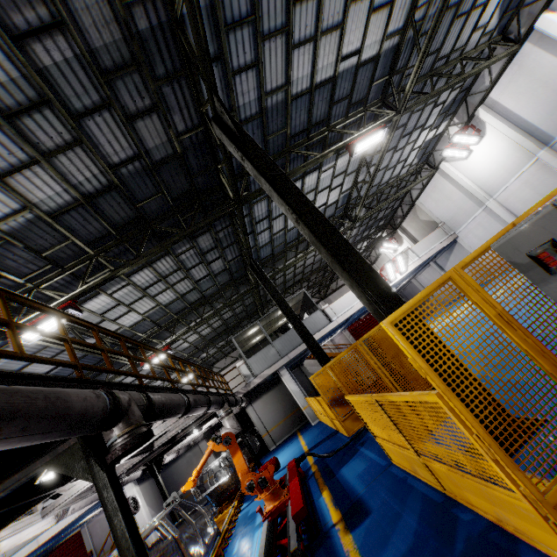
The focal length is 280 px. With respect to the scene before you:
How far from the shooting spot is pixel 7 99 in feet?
16.7

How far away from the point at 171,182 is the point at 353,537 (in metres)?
9.30

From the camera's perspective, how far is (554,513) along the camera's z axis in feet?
6.91

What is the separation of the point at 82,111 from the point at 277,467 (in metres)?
9.32

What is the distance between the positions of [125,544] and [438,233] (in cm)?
2383

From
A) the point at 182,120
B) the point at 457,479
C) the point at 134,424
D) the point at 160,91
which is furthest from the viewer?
the point at 182,120

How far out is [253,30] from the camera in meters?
6.67

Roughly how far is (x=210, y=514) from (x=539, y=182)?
2112 centimetres

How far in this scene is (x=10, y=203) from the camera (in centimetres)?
643

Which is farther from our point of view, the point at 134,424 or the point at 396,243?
the point at 396,243

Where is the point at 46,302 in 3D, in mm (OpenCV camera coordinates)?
(-7678, 791, 9290)

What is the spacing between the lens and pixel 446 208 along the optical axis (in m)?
20.8

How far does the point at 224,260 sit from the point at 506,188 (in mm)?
16951

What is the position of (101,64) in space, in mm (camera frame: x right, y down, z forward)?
(-3468, -4184, 5495)

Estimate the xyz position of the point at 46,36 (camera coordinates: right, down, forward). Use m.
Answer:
(-3.96, -4.12, 4.78)

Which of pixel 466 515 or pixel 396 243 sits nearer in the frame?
pixel 466 515

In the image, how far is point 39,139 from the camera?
19.1ft

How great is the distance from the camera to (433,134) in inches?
692

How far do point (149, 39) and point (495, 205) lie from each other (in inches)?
787

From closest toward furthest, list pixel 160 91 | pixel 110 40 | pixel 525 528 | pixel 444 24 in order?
pixel 525 528
pixel 110 40
pixel 160 91
pixel 444 24

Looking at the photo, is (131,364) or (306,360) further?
(306,360)

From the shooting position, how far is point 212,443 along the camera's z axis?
7199mm

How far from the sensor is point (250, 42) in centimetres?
684
